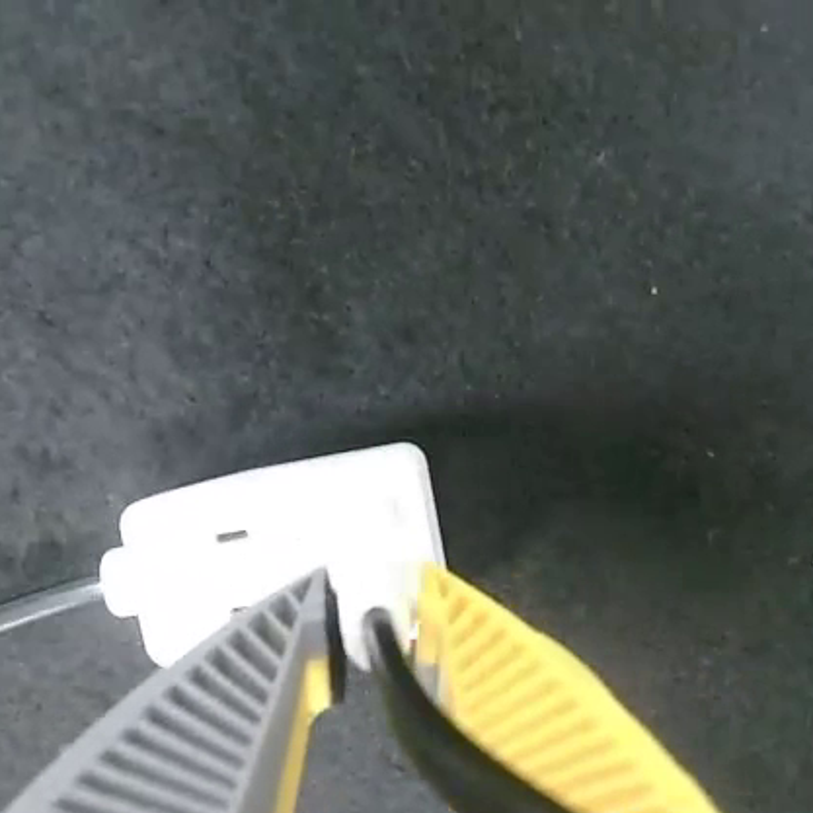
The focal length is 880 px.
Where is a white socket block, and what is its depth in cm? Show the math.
Position in the image: (283, 537)
Endpoints: (108, 607), (442, 544)
Size in the image = √((442 - 108)² + (607 - 544)²) = 340 px
True size ≈ 5.4 cm
Depth = focal length · true size / size in the image = 880 · 5.4 / 340 = 14.0 cm
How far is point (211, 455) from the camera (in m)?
0.158
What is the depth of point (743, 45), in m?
0.136
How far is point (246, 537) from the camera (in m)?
0.138
